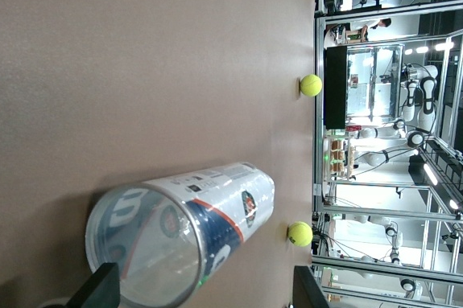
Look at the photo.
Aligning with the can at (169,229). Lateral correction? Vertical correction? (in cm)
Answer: 3.7 cm left; 0.2 cm up.
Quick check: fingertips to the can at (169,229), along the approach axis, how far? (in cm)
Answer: Approximately 9.3 cm.
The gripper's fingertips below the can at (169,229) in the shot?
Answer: Yes.
